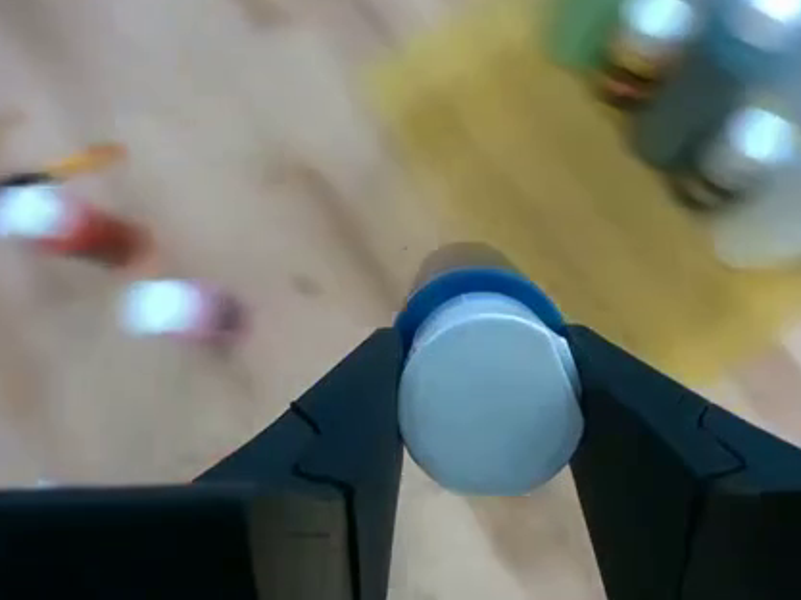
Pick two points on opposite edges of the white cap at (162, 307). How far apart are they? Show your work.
Real size ≈ 2.7 cm
Edges: (162, 279), (162, 333)
Size in the image = 333 - 279 = 54 px
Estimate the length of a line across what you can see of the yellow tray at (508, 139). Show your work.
Real size ≈ 30.2 cm
Edges: (422, 39), (777, 333)
Size in the image = sqrt((777 - 422)^2 + (333 - 39)^2) = 461 px
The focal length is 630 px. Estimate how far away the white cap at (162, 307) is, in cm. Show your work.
Depth = focal length * real size / size in the image = 630 * 2.7 / 54 = 31.5 cm
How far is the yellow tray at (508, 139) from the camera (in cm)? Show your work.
Depth = focal length * real size / size in the image = 630 * 30.2 / 461 = 41.3 cm
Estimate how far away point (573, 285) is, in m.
0.399
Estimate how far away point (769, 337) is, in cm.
38.6
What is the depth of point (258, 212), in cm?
41.9
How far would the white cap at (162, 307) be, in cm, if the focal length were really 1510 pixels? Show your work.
Depth = focal length * real size / size in the image = 1510 * 2.7 / 54 = 75.5 cm
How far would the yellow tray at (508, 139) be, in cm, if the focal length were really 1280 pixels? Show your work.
Depth = focal length * real size / size in the image = 1280 * 30.2 / 461 = 83.9 cm
